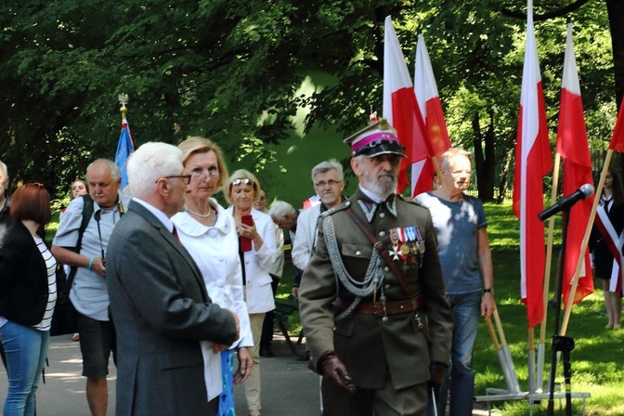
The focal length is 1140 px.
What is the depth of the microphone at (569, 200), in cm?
639.8
